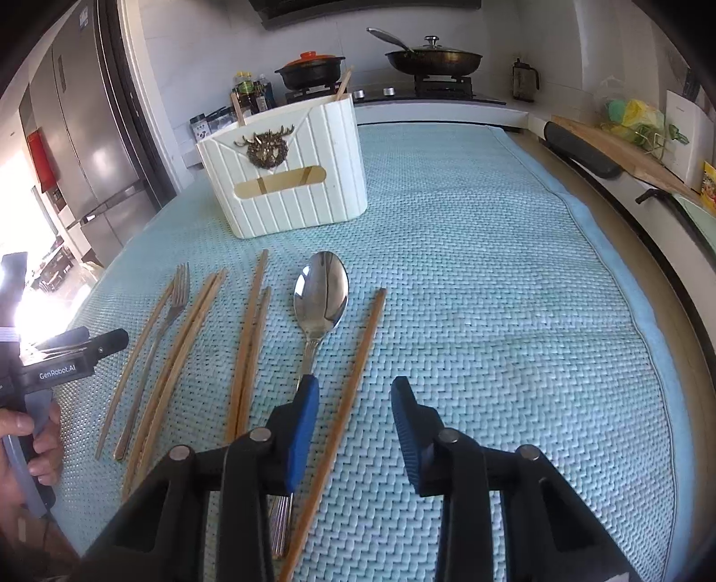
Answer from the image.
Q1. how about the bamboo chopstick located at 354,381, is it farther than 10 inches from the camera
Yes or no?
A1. No.

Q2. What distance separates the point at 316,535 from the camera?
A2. 10.0 centimetres.

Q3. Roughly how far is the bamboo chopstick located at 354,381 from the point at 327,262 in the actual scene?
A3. 8.6 centimetres.

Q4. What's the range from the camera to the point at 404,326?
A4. 17.7 centimetres.

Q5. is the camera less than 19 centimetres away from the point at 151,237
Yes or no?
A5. No.

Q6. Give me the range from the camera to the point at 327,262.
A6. 19.3 centimetres.

